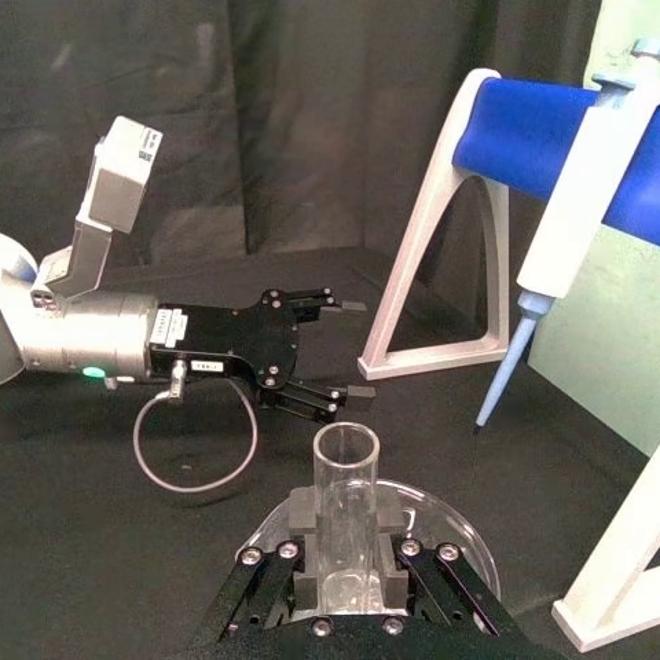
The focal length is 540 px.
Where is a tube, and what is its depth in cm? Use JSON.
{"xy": [345, 446], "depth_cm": 14.4}
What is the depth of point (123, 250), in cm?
75.9
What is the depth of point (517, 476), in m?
0.426
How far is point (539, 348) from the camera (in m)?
0.963
